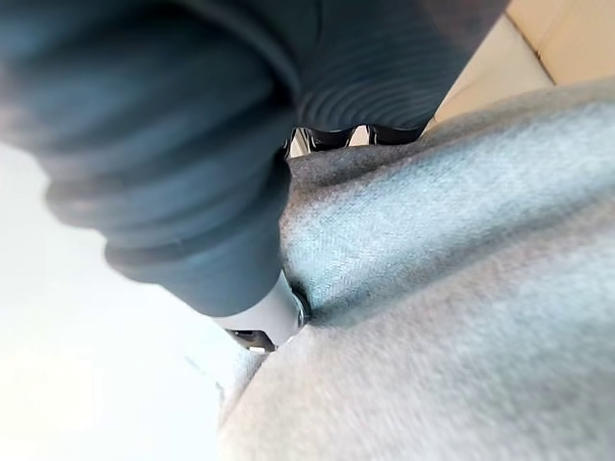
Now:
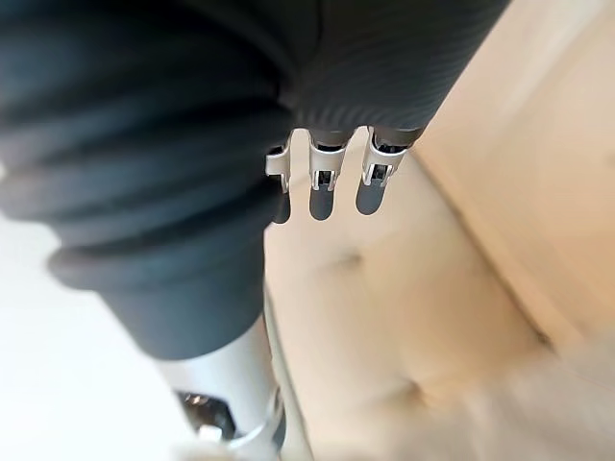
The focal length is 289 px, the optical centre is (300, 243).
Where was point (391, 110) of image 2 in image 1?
on the gripper
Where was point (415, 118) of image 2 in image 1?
on the gripper
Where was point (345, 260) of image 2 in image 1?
hidden
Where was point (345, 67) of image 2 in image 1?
on the gripper
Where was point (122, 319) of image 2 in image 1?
on the gripper
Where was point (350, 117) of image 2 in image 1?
on the gripper
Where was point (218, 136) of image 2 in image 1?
on the gripper
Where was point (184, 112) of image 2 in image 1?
on the gripper
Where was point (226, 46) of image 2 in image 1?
on the gripper
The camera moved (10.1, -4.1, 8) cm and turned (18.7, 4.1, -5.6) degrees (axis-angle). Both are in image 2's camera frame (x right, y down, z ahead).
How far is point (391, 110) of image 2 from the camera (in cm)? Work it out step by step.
Match in image 1: it moves with the camera, so can't triangulate
Estimated depth ≈ 7.5 cm
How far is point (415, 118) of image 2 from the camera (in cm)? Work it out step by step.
Match in image 1: it moves with the camera, so can't triangulate
Estimated depth ≈ 8.1 cm
